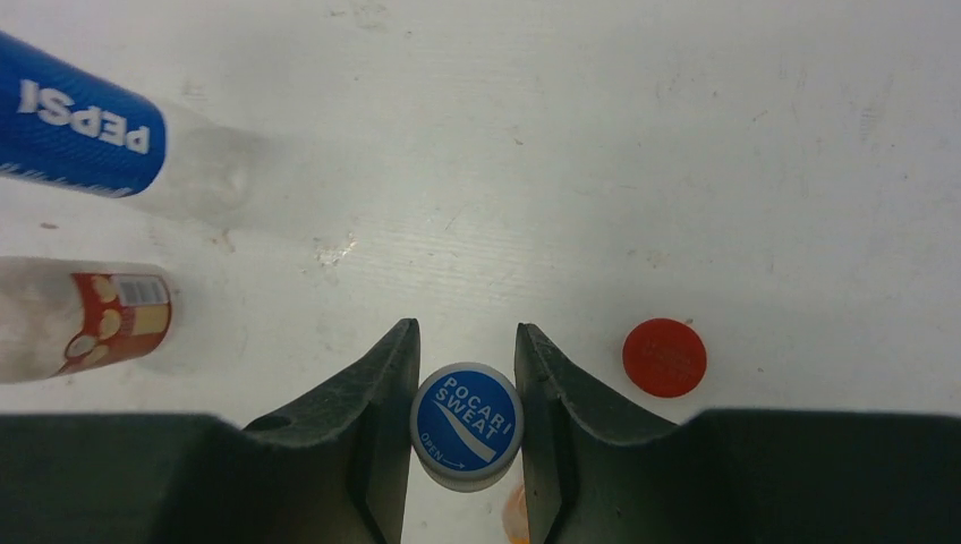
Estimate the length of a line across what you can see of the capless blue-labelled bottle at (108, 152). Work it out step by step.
Physical size ≈ 4.7 cm
Edges: (93, 192), (133, 93)
Apparent size = √((133 − 93)² + (192 − 93)²) = 107 px
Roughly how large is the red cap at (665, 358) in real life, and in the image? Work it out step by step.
Physical size ≈ 4.0 cm
Edges: (623, 358), (705, 358)
Apparent size = 705 − 623 = 82 px
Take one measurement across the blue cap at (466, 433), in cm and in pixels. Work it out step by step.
Physical size ≈ 3.0 cm
Edges: (466, 363), (466, 491)
Apparent size = 491 − 363 = 128 px
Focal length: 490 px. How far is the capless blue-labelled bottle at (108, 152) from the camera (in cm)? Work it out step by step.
Distance from the camera = focal length × physical size / apparent size = 490 × 4.7 / 107 = 21.5 cm
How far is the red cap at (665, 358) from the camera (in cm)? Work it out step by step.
Distance from the camera = focal length × physical size / apparent size = 490 × 4.0 / 82 = 23.9 cm
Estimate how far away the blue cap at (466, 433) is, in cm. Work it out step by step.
Distance from the camera = focal length × physical size / apparent size = 490 × 3.0 / 128 = 11.5 cm
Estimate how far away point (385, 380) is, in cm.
9.7
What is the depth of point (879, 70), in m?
0.249
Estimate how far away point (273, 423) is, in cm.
7.6
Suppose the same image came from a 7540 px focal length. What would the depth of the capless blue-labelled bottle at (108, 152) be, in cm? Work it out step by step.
Distance from the camera = focal length × physical size / apparent size = 7540 × 4.7 / 107 = 331.2 cm
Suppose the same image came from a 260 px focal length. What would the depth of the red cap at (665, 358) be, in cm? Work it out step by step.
Distance from the camera = focal length × physical size / apparent size = 260 × 4.0 / 82 = 12.7 cm
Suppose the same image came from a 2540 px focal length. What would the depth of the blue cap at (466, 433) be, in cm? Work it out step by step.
Distance from the camera = focal length × physical size / apparent size = 2540 × 3.0 / 128 = 59.5 cm
